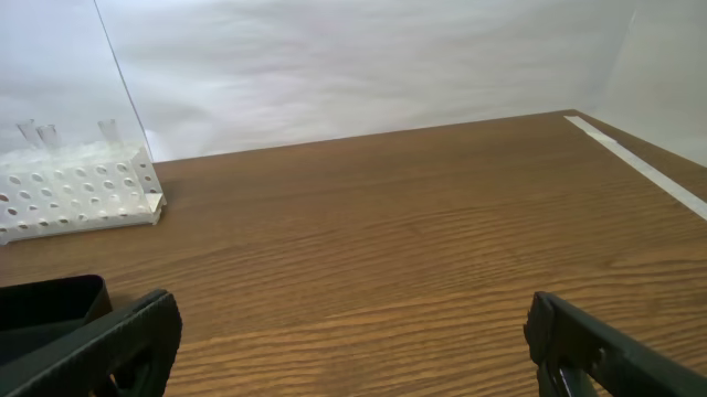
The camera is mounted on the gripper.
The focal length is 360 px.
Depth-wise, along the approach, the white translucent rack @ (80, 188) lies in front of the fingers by 26.4 cm.
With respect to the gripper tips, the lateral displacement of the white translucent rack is 33.3 cm to the left.
